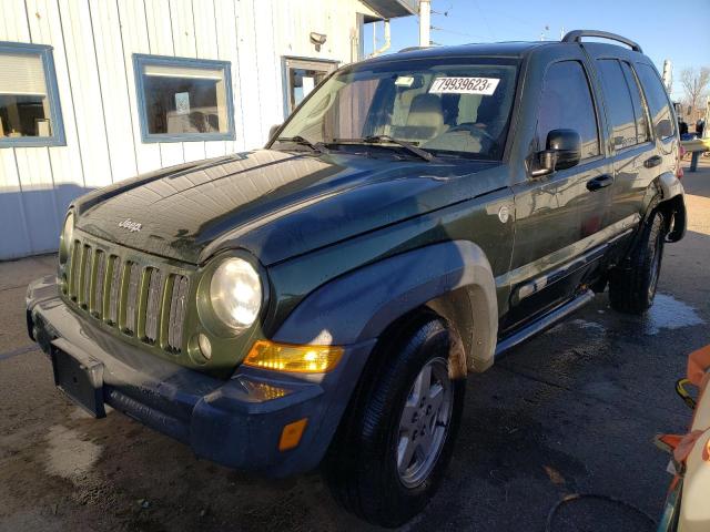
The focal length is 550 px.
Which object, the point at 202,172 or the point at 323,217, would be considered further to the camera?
the point at 202,172

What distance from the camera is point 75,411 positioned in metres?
3.18

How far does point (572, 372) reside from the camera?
373cm

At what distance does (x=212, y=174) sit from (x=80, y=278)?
78 centimetres

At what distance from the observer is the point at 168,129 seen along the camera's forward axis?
7312 millimetres

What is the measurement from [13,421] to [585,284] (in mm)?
3591

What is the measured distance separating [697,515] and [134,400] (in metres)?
1.75

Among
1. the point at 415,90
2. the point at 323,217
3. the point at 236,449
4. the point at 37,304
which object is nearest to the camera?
the point at 236,449

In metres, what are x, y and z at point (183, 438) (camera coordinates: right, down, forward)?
(-0.57, 0.57, 1.83)

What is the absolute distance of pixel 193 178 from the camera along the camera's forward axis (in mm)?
2680

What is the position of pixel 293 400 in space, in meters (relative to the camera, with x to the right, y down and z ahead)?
(-0.19, 0.42, 1.71)

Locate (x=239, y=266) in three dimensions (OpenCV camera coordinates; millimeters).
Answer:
(-385, 2, 1836)

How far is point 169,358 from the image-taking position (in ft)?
6.53

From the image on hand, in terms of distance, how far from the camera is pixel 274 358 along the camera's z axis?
70.7 inches

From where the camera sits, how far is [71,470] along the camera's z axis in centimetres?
266

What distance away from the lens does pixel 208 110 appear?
771 cm

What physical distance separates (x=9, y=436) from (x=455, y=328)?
2401mm

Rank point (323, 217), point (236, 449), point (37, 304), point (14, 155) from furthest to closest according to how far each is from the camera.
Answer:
point (14, 155) > point (37, 304) > point (323, 217) > point (236, 449)

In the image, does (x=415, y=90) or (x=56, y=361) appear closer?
(x=56, y=361)

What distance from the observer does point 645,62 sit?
443cm

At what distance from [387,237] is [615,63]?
110 inches

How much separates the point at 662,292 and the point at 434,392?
4186 mm

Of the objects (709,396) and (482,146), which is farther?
(482,146)
